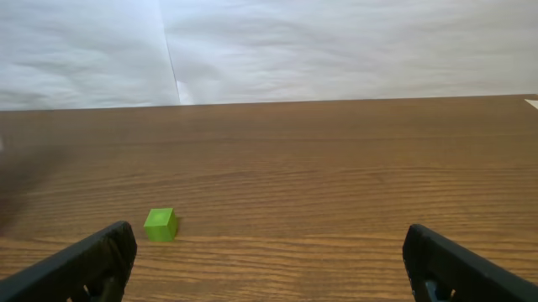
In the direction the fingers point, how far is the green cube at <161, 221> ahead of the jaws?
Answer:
Around 16.0 cm.
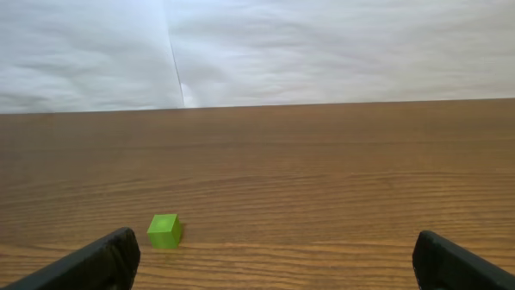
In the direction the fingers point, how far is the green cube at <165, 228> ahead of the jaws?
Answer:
Around 16.0 cm.
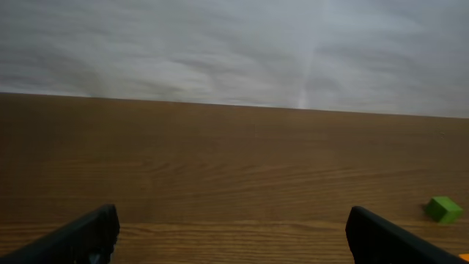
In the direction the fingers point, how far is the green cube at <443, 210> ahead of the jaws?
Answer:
Around 20.1 cm.
